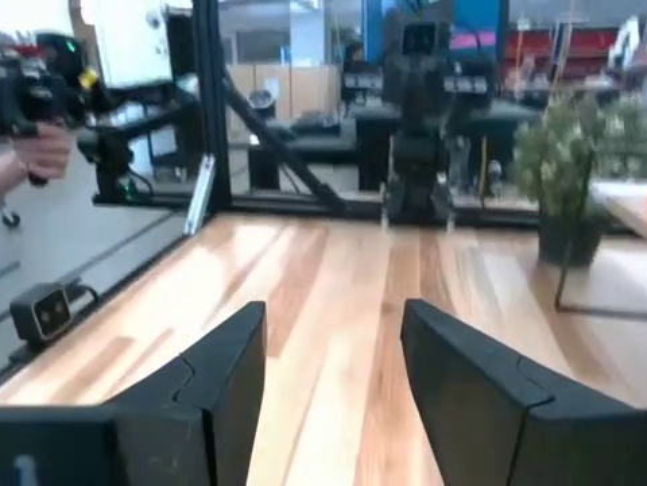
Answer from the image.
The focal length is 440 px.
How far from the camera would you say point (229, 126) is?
778mm
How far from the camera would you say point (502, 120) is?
1078mm
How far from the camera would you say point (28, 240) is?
2805mm
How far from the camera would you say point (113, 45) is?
4113mm
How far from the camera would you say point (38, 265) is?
2444mm
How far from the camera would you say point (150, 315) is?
483mm
